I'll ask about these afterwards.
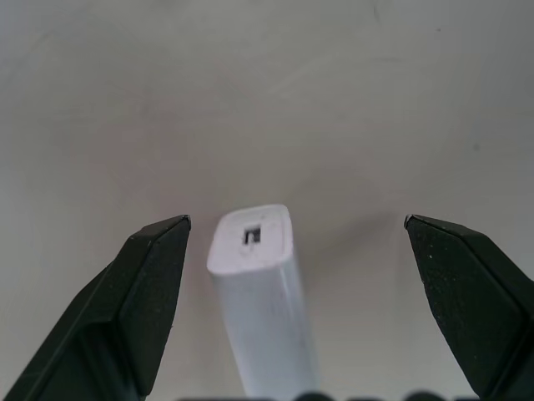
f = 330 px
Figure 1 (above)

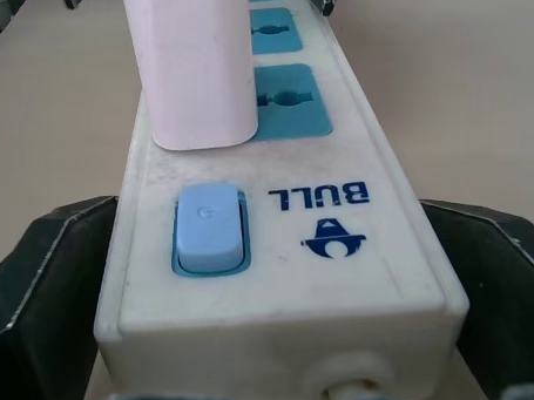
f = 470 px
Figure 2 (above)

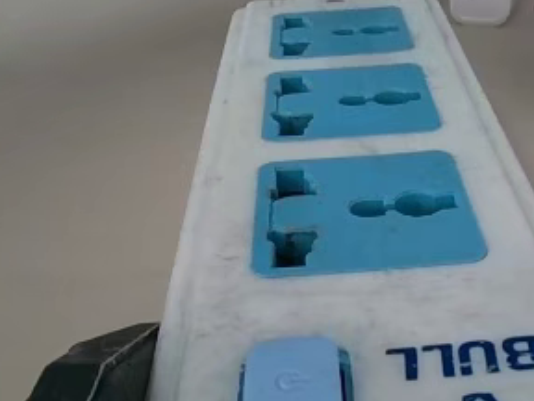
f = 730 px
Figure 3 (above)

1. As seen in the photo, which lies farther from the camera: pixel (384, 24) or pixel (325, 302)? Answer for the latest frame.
pixel (384, 24)
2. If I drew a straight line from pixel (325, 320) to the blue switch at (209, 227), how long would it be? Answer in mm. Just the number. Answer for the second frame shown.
23
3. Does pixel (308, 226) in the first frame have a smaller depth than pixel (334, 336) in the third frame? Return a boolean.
false
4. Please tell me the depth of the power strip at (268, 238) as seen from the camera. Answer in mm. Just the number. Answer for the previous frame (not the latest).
78
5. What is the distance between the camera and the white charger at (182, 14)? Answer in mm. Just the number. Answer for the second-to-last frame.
77
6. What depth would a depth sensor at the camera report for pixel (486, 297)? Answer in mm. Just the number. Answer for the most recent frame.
89
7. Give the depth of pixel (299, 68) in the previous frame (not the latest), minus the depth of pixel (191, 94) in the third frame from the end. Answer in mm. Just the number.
20
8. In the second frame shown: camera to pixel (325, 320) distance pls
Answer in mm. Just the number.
69
